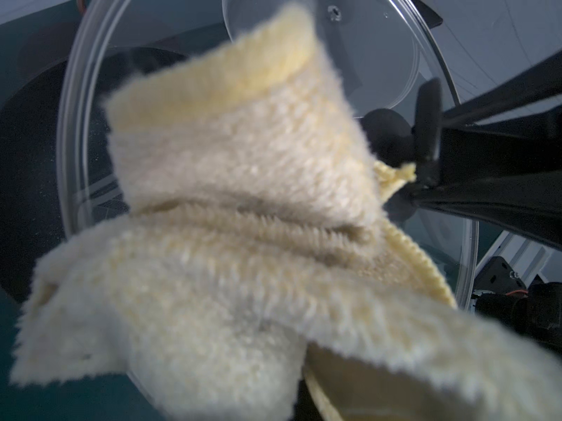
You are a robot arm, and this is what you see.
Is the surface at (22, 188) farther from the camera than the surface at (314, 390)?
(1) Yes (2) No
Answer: (1) Yes
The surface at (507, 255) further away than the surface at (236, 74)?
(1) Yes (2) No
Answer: (1) Yes
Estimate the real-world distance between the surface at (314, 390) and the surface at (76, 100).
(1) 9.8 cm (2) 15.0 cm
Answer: (2) 15.0 cm
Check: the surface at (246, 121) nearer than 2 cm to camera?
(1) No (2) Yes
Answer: (1) No
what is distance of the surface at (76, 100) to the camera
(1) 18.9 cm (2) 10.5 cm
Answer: (2) 10.5 cm
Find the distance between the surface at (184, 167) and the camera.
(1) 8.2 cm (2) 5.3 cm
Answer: (2) 5.3 cm
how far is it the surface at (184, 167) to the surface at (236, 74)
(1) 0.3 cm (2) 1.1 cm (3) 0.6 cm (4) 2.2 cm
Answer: (4) 2.2 cm
